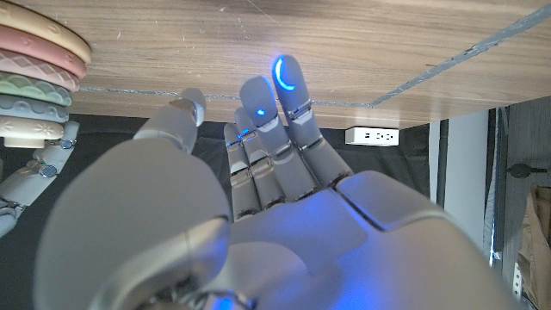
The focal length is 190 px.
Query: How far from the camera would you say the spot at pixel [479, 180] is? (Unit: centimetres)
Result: About 144.4 cm.
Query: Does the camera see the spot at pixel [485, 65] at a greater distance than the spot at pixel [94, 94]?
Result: No.
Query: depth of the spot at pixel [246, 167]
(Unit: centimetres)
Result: About 14.3 cm.
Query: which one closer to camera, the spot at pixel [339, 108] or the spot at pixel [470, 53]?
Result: The spot at pixel [470, 53].
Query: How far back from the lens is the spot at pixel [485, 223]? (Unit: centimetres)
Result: About 143.8 cm.
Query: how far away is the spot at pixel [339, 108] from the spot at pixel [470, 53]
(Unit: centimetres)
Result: About 21.8 cm.
